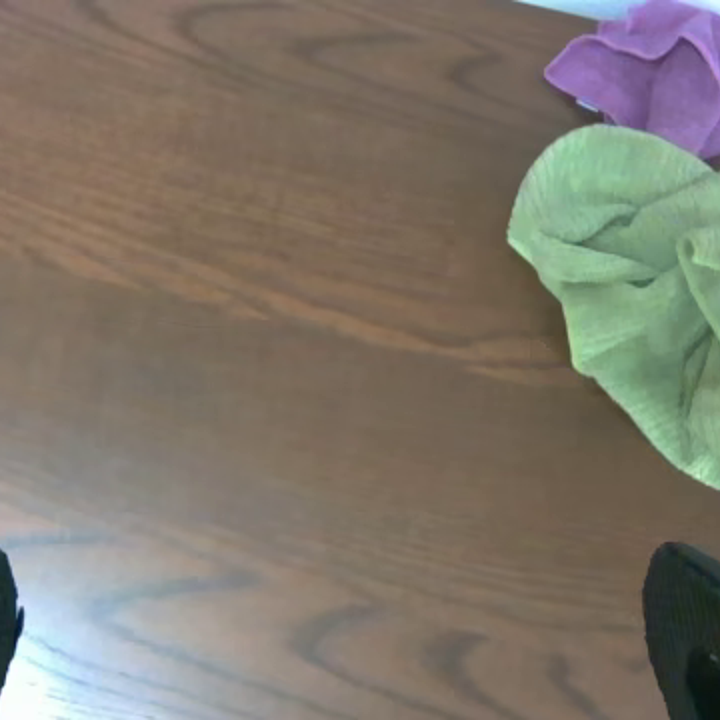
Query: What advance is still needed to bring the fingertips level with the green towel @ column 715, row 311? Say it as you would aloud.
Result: Three hundred thirty-five millimetres
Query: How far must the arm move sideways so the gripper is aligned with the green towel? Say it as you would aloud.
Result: Two hundred sixty-two millimetres right
